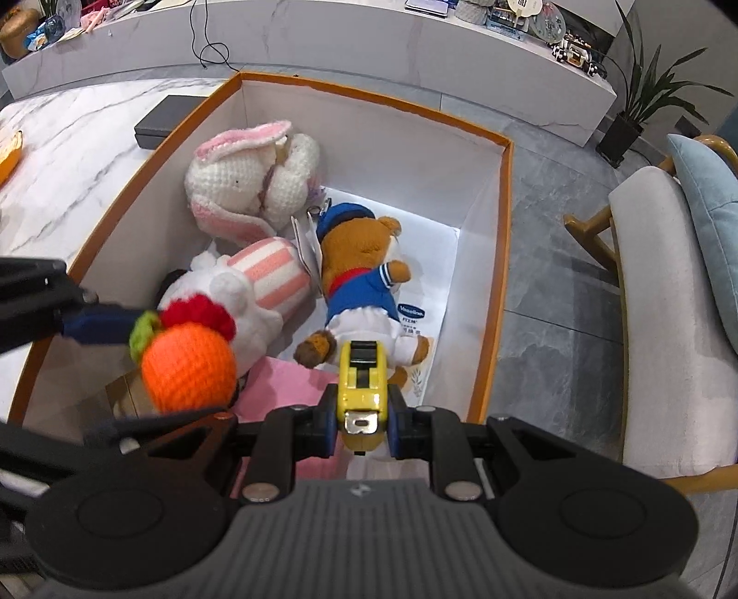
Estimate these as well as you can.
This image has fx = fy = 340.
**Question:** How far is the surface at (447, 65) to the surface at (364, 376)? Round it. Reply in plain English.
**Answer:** Straight-line distance, the surface at (447, 65) to the surface at (364, 376): 50 inches.

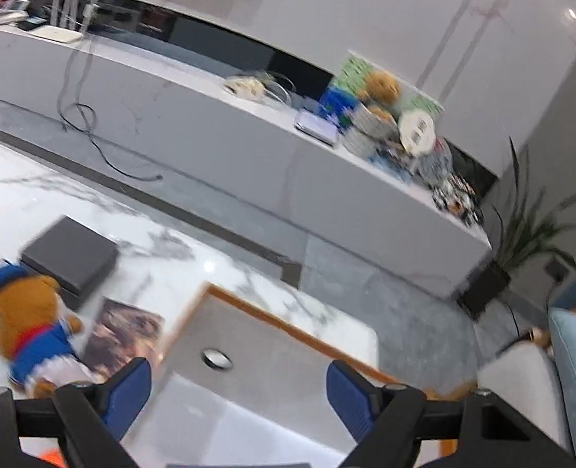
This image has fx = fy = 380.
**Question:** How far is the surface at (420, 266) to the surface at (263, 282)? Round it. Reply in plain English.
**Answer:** Straight-line distance, the surface at (420, 266) to the surface at (263, 282): 42 inches.

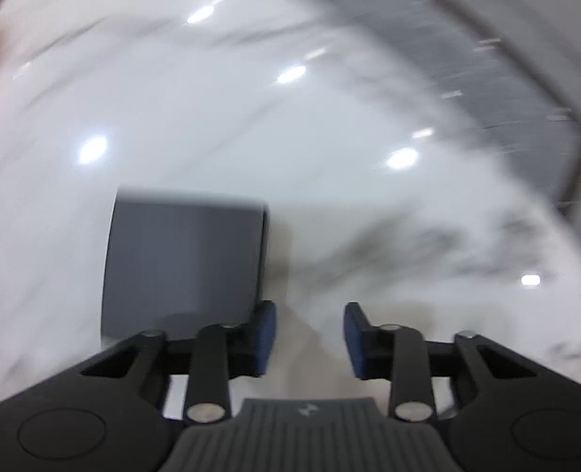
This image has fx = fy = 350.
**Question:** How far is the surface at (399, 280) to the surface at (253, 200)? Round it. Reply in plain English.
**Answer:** Straight-line distance, the surface at (399, 280) to the surface at (253, 200): 4 inches.

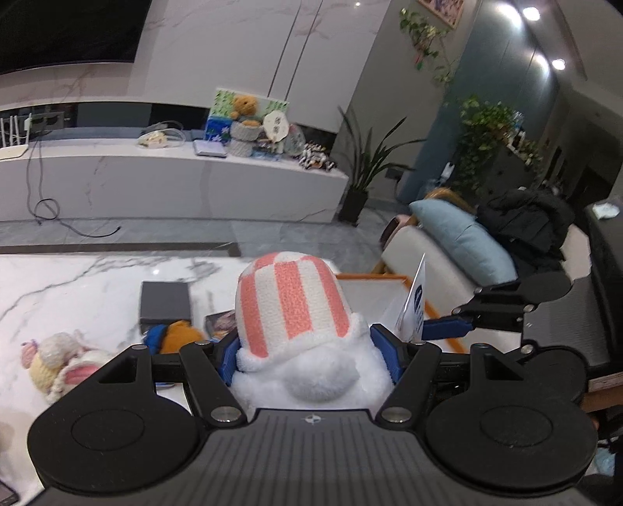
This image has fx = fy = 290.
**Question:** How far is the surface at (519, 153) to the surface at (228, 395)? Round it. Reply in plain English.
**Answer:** Straight-line distance, the surface at (519, 153) to the surface at (228, 395): 126 inches.

